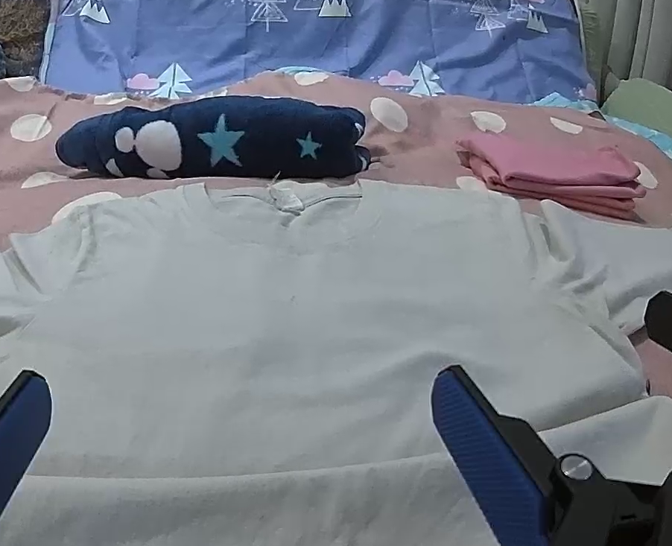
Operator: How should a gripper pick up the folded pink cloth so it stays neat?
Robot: Slide one jaw under the whole stack, close gently on all the layers, and lift it level so it doesn't unfold.
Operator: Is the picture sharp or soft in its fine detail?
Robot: Somewhat soft, with little fine texture
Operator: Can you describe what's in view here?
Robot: A white short-sleeved top is spread out on a pink cover with white spots. Behind it are a rolled dark blue cloth with stars and a folded pink cloth, with a blue tree-patterned fabric at the back. Parts of blue and black gripper jaws show at the lower edges.
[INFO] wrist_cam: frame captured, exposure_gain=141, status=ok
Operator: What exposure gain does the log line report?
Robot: The log line reports an exposure gain of 141.
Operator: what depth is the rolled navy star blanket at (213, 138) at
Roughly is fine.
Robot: 0.46 meters
